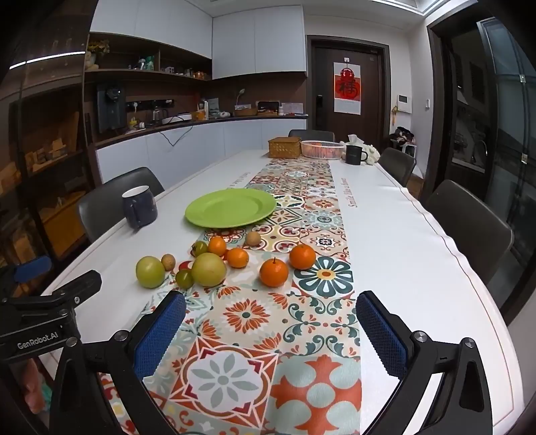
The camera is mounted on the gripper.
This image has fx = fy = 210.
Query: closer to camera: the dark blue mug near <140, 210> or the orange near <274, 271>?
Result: orange
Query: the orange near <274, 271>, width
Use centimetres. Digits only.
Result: 3.9
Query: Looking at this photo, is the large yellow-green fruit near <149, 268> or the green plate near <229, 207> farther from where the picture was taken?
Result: green plate
